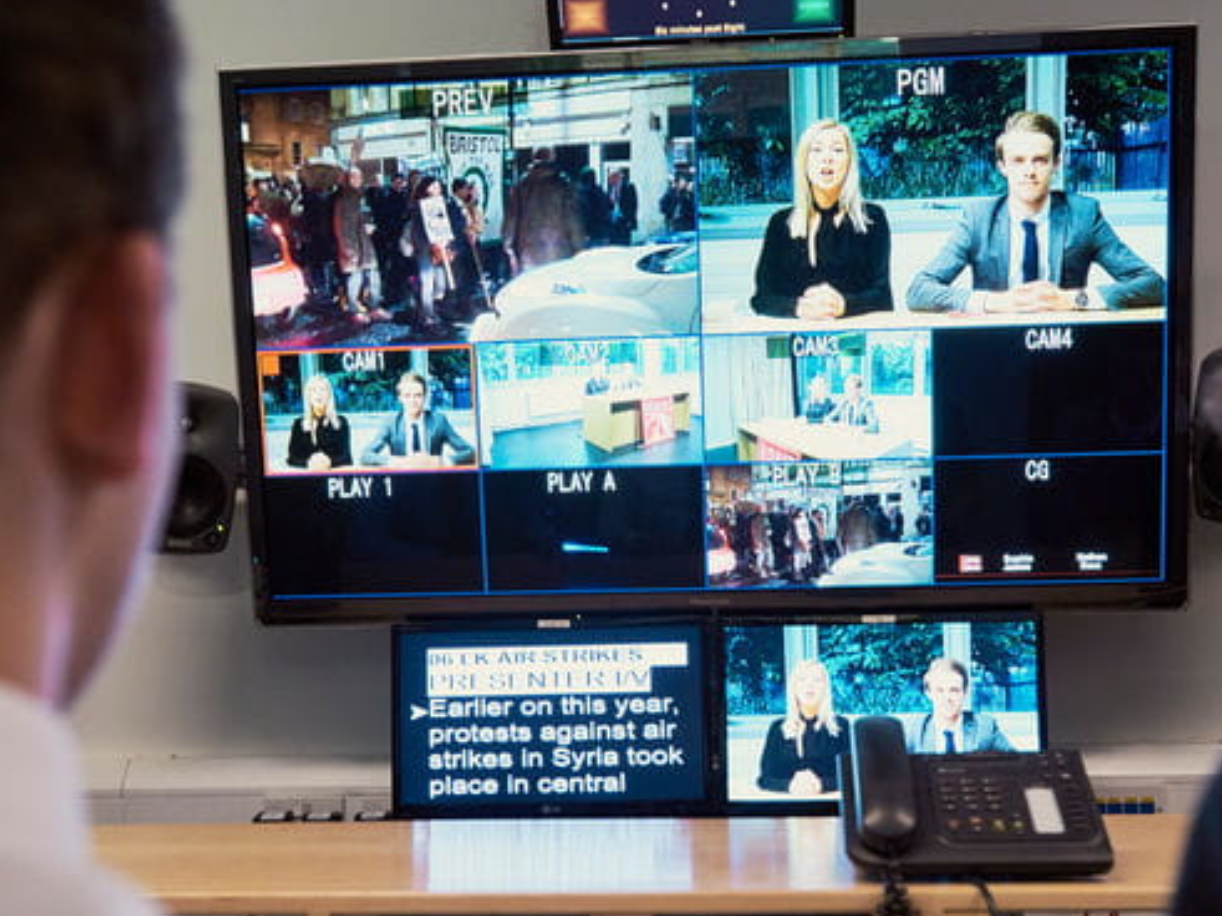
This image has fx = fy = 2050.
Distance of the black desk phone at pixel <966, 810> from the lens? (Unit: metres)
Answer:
1.85 metres.
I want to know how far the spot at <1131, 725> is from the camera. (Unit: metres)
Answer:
3.24 metres.
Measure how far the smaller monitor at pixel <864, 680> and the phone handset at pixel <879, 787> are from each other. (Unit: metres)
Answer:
1.13 metres.
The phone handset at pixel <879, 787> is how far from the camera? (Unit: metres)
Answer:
1.83 metres.
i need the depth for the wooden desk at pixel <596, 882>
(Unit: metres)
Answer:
1.79 metres.
